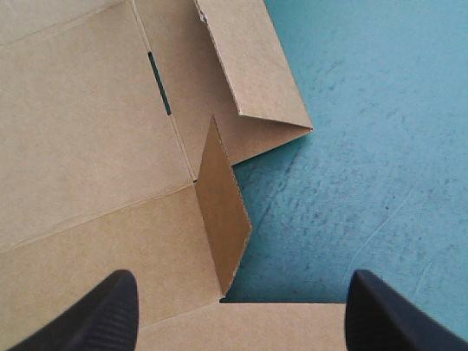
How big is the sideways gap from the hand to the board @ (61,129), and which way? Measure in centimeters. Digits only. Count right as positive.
-14.8
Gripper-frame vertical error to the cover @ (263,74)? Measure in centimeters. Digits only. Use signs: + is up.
4.4
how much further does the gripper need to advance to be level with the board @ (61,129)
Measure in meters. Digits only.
0.255
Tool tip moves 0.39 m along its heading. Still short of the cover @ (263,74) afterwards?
nope
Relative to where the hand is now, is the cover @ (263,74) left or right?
right
